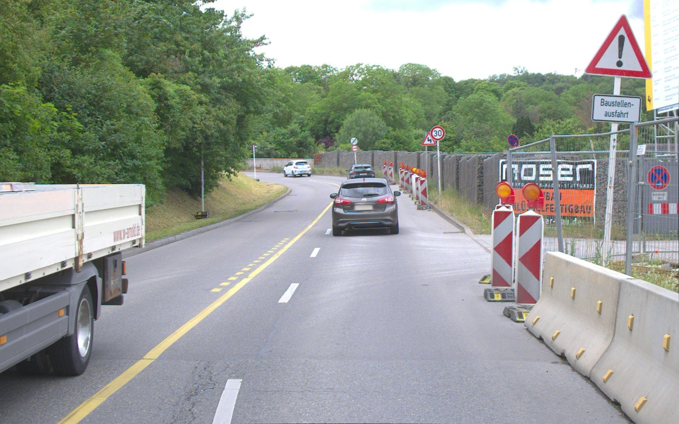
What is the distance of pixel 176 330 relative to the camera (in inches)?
501

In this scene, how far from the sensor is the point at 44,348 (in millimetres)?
8276

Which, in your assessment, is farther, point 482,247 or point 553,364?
point 482,247

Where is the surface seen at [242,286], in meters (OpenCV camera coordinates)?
(-1.42, 1.17, 18.05)

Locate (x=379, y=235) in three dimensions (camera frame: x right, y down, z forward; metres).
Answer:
(1.13, 0.73, 31.86)

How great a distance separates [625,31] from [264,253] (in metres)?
13.0

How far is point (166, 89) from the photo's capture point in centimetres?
3757

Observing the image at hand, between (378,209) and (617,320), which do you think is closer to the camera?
(617,320)

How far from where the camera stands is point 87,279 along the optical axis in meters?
9.73

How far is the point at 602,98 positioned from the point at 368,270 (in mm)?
7718

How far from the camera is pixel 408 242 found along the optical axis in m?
28.6

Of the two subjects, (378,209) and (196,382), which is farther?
(378,209)

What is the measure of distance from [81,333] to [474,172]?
3690cm

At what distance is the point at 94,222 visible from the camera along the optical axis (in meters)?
9.29

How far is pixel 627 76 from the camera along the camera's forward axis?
564 inches

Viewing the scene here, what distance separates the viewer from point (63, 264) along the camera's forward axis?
8.26 m

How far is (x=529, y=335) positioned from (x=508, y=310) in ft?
7.44

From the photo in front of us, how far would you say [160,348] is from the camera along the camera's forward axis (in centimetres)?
1134

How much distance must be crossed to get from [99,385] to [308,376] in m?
1.67

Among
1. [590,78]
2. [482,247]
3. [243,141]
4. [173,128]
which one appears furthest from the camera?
[243,141]

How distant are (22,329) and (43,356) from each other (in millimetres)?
625

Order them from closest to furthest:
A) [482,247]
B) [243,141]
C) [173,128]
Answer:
[482,247], [173,128], [243,141]

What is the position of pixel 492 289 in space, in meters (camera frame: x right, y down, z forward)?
(2.24, 1.18, 17.43)
